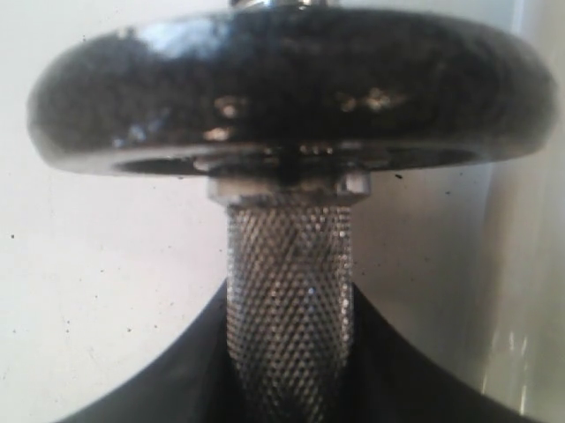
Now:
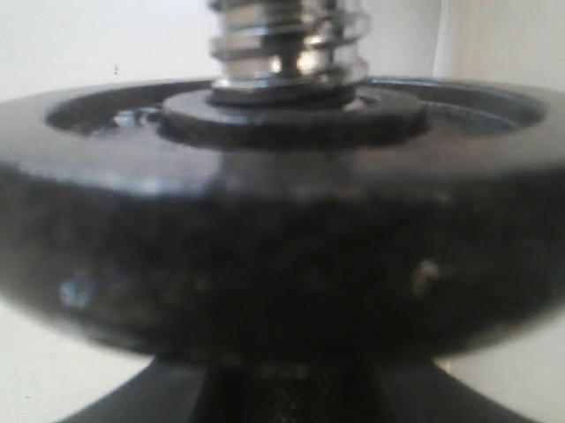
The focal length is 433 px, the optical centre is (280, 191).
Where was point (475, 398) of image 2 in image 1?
on the gripper
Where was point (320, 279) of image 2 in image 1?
moved
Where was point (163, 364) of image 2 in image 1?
on the gripper
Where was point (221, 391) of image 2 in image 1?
on the gripper
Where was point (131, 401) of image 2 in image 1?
on the gripper
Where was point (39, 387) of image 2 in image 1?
out of view
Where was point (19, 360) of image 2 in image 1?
out of view
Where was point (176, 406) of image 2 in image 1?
on the gripper
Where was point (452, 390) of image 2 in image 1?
on the gripper
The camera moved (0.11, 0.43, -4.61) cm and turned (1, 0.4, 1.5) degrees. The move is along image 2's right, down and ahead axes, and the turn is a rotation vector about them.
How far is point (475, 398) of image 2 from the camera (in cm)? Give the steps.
Match in image 1: it moves with the camera, so can't triangulate
Depth ≈ 6.5 cm
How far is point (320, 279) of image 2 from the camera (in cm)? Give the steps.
Match in image 1: it moved, so can't triangulate
Depth ≈ 5.5 cm
